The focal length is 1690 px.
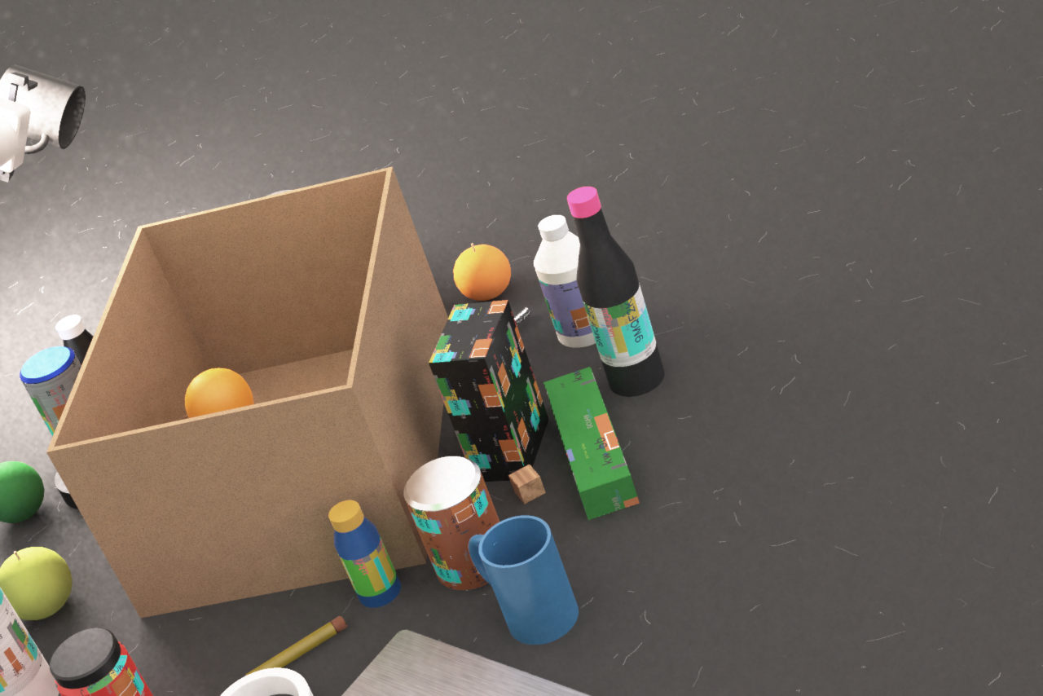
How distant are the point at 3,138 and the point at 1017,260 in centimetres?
118.9

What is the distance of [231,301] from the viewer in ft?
6.360

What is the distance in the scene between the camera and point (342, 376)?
1934 mm

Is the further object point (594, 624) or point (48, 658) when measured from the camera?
point (48, 658)

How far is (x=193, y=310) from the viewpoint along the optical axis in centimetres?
194.7

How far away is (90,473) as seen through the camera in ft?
5.180

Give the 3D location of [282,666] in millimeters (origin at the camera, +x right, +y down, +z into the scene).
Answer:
(-222, 295, 1565)

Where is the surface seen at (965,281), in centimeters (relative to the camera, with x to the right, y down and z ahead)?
(46.2, -6.9, 175.7)

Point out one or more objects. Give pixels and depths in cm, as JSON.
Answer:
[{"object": "marker", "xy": [304, 645], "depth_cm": 157.0}, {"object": "bottle", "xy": [363, 555], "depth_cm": 156.5}]

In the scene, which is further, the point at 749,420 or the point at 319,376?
the point at 319,376

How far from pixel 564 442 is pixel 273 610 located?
0.327m

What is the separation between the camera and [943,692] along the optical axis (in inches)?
52.53

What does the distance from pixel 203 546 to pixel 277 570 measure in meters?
0.075

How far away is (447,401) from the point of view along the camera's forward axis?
1652mm

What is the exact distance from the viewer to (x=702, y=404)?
171.3 cm

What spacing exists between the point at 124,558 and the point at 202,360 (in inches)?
15.33

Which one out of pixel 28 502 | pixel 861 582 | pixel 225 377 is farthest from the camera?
pixel 28 502

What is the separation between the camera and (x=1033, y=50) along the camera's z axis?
210.0cm
